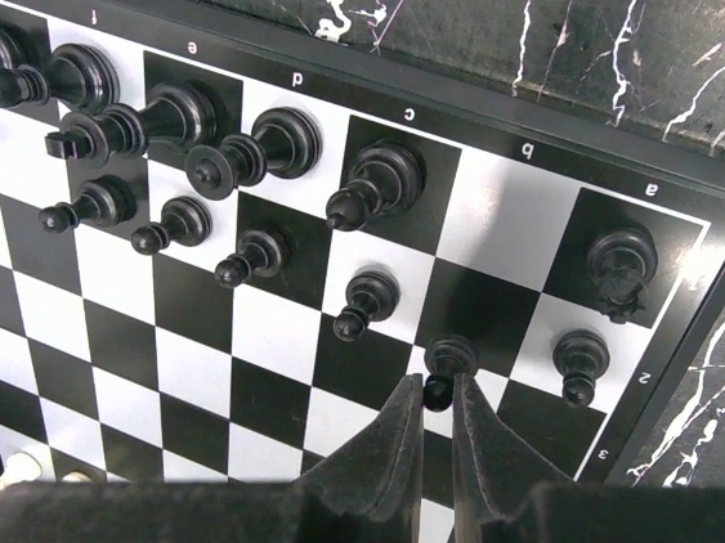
[request] How wide must the gripper open to fit around the small black turned pawn located at (582, 354)?
[reply] Around 1.4 centimetres, I'd say.
[request] Straight-line distance, the chessboard located at (153, 373) to the small black turned pawn located at (582, 354)?
[reply] Roughly 16.4 centimetres in a straight line.
[request] Tell me the distance from the viewpoint to the small black turned pawn located at (582, 354).
[reply] 15.3 centimetres.
[request] What is the distance between the camera and the chessboard located at (153, 373)?
[reply] 21.6 centimetres.
